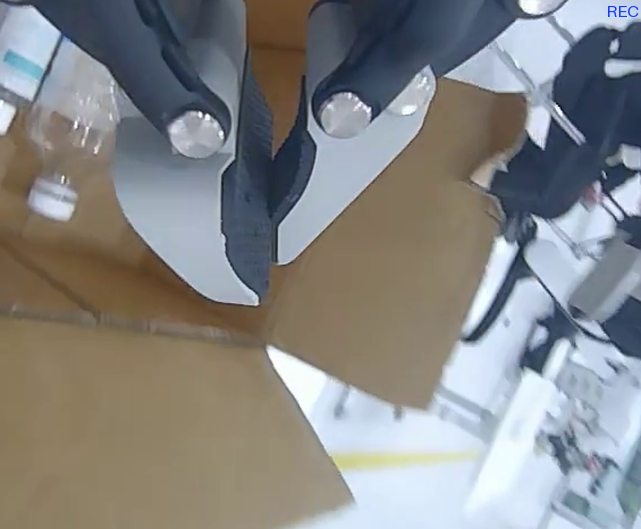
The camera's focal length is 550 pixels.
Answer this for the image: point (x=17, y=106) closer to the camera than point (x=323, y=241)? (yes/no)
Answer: Yes.
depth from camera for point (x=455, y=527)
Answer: 497 cm.
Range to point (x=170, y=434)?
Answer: 25 cm.
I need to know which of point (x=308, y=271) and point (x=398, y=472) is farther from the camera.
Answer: Point (x=398, y=472).
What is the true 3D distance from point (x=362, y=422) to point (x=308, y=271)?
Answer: 235 cm.
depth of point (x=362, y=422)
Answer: 262 cm.
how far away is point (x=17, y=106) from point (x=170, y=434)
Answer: 23 cm.
